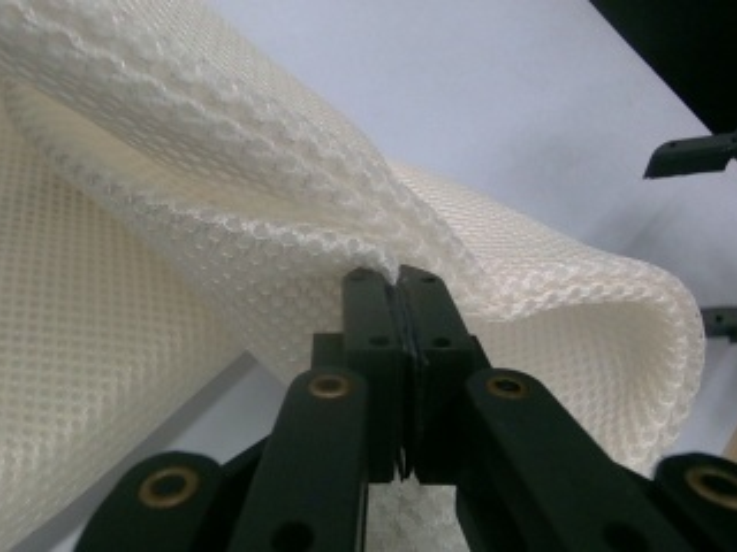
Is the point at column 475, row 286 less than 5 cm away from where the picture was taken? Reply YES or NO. NO
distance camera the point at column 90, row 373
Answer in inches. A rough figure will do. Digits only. 6
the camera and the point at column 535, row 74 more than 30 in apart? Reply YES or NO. NO
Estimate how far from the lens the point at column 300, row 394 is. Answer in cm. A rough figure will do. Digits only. 7
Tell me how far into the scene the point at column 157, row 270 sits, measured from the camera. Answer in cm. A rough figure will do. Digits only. 18
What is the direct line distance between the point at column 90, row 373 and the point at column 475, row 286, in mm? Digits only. 128
